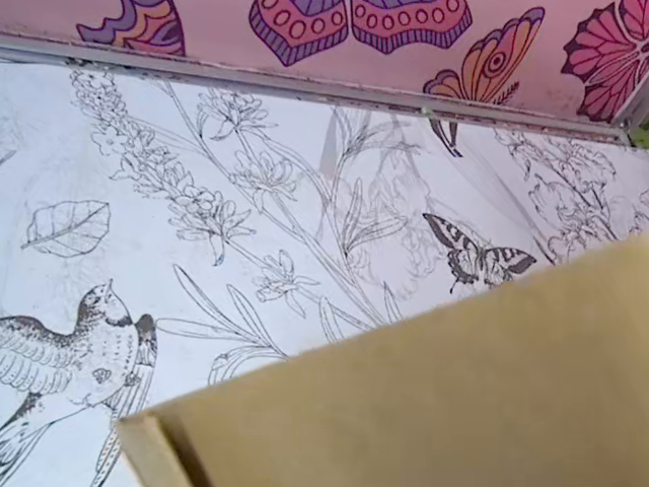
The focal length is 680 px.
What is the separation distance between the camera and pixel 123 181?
435 mm

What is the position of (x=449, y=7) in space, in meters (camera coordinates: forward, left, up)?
(0.599, -0.111, 0.182)

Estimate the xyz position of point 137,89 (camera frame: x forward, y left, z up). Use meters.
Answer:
(0.484, 0.109, 0.085)

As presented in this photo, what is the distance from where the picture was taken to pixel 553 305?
6.5 centimetres

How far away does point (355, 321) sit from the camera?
0.416 metres

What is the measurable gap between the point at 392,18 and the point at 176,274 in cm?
30.5

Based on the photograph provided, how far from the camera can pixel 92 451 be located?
328 millimetres

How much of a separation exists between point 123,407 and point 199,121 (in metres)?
0.200

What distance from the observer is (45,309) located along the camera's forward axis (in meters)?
0.368

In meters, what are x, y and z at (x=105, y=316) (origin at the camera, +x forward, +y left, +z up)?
(0.374, 0.104, -0.037)

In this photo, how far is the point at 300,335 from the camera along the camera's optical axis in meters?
0.397

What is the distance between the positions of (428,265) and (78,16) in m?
0.295

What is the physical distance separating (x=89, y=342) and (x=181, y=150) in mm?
142

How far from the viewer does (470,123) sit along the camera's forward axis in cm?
58.4

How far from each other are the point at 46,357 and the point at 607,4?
0.540 meters

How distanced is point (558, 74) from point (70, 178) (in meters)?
0.459

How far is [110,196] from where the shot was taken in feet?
1.392

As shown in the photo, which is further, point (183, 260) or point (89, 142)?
point (89, 142)

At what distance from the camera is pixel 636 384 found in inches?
2.35
